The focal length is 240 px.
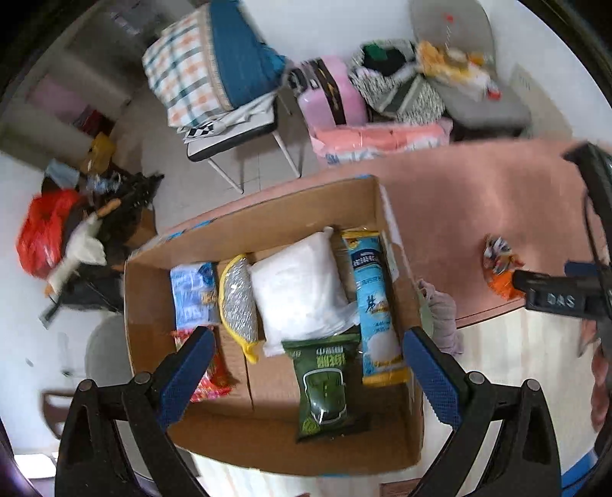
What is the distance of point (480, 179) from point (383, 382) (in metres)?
0.286

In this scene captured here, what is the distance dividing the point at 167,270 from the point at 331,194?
290 millimetres

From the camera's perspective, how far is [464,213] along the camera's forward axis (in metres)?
0.247

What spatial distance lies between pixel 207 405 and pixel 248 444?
0.432ft

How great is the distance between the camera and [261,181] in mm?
1232

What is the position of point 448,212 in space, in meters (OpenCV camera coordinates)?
(0.179, -0.060, 0.255)

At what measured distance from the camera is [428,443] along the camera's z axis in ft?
0.682

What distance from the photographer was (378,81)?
24.99 inches

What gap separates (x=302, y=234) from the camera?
282mm

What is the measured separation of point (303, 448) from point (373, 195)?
0.269 meters

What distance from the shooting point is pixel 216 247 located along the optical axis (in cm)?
28.2

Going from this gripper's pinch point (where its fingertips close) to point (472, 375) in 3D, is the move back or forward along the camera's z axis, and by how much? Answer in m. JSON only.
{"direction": "back", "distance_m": 0.069}

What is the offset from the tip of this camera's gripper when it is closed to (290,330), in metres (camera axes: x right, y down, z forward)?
(-0.017, 0.038, 0.104)

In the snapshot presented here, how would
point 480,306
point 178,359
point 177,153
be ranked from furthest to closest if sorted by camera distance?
point 177,153
point 480,306
point 178,359

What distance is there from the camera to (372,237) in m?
0.265

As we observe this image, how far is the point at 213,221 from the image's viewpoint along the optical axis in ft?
0.734

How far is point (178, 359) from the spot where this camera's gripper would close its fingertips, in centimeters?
7.5

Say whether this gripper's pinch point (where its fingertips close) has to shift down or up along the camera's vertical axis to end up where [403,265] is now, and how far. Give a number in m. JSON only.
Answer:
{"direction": "up", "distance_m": 0.030}

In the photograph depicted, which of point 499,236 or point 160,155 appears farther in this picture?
point 160,155

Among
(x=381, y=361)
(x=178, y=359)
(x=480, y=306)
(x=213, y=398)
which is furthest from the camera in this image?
(x=213, y=398)

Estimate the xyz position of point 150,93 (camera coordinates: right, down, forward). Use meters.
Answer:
(-2.307, -2.451, 2.207)

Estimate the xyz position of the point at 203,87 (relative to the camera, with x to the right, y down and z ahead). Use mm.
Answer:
(-388, -646, 645)

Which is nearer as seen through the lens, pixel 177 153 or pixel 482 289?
pixel 482 289

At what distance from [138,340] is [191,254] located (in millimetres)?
151

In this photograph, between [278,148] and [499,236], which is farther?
[278,148]

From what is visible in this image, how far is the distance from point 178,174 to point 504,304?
188.4 centimetres

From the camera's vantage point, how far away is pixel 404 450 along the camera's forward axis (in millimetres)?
146
